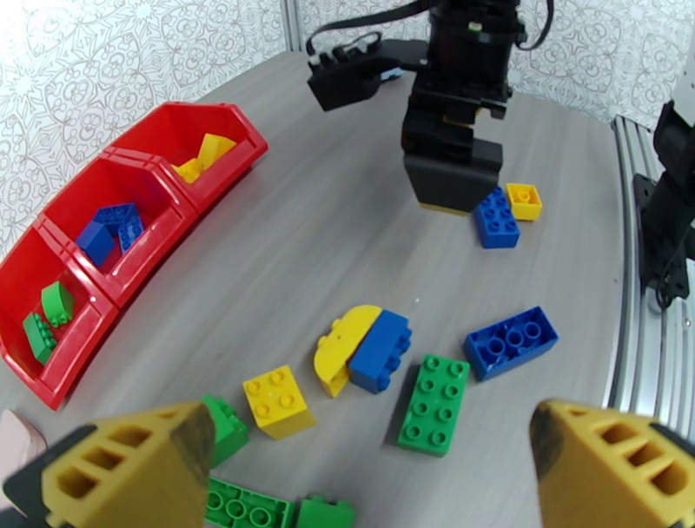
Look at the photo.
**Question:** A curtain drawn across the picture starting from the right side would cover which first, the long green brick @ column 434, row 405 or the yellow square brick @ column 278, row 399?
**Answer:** the long green brick

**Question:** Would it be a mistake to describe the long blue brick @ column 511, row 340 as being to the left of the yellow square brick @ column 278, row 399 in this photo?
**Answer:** yes

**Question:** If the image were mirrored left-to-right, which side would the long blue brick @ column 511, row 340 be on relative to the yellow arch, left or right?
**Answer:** left

